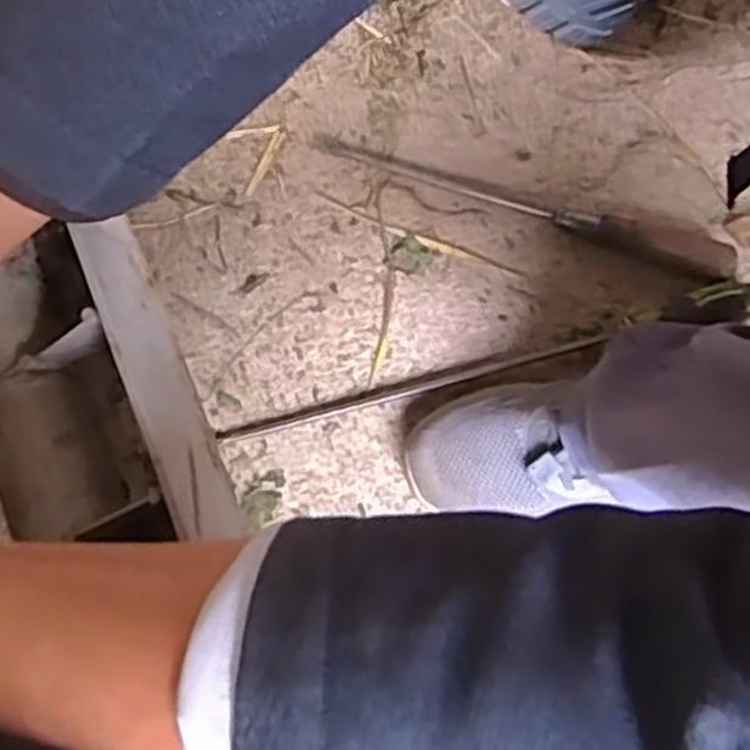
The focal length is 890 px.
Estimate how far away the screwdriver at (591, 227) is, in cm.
65.9
